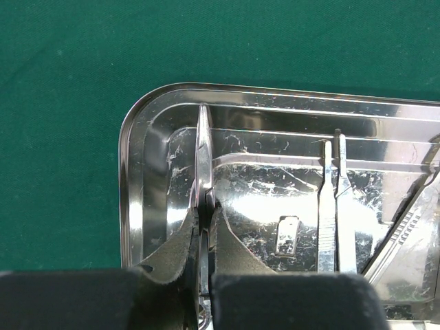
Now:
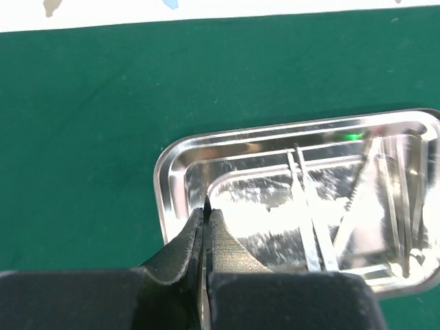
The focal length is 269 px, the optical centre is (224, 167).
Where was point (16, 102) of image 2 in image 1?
out of view
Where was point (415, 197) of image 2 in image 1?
out of view
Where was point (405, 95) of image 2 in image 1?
out of view
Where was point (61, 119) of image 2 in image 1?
out of view
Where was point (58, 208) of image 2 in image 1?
out of view
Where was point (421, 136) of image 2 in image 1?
out of view
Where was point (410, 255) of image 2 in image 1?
out of view
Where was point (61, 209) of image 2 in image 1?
out of view
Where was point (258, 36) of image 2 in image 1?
out of view
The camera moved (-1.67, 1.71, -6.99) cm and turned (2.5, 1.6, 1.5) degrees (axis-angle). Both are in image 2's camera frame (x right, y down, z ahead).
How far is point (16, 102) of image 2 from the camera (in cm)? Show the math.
Same point in image 1: out of view, so can't triangulate
Depth ≈ 19.7 cm
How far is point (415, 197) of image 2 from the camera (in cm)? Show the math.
Same point in image 1: out of view, so can't triangulate
Depth ≈ 23.5 cm
